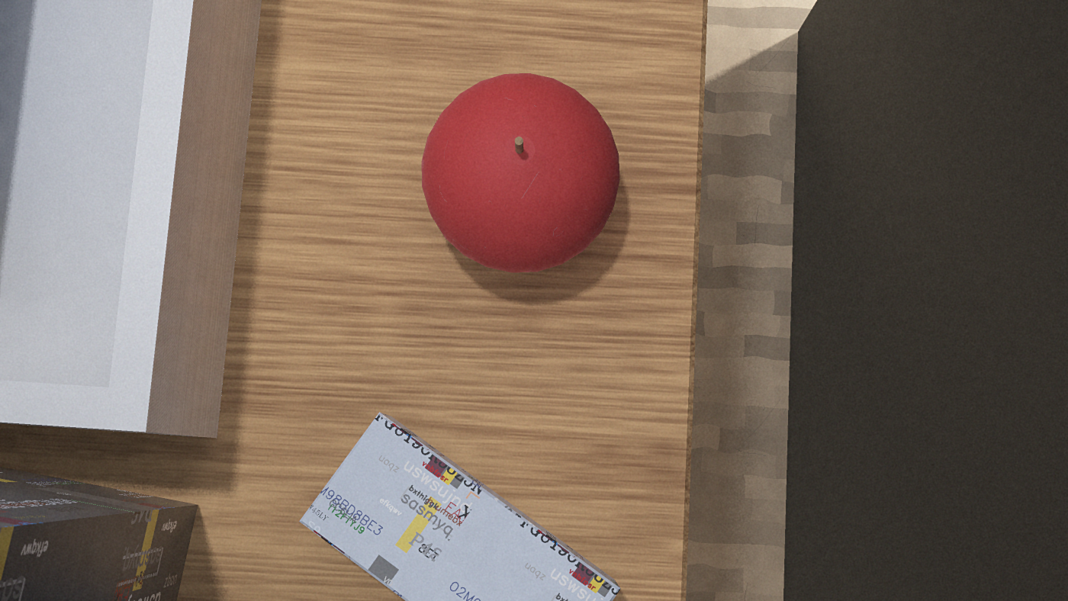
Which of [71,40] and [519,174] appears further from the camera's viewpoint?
[71,40]

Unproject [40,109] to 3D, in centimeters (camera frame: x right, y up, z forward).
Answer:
(-17.4, 6.7, 42.0)

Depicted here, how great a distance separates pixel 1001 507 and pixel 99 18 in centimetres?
52.9

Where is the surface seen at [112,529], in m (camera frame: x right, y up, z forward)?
(-0.115, -0.062, 0.324)

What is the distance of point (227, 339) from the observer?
0.412 m

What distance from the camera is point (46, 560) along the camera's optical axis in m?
0.283

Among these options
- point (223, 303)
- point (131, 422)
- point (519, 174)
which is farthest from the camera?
point (223, 303)

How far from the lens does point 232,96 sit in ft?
1.307

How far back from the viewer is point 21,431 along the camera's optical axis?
0.408 meters

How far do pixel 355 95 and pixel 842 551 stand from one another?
2.371ft

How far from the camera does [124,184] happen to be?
1.366 feet

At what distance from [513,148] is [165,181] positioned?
0.102 metres

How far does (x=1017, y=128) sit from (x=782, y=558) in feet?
2.190

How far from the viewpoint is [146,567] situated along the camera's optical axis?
1.179 feet

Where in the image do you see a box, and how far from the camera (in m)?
(442, 528), 0.371 m

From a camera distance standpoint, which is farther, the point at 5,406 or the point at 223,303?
the point at 223,303

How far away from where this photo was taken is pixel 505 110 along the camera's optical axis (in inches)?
14.30

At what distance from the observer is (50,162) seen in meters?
0.418
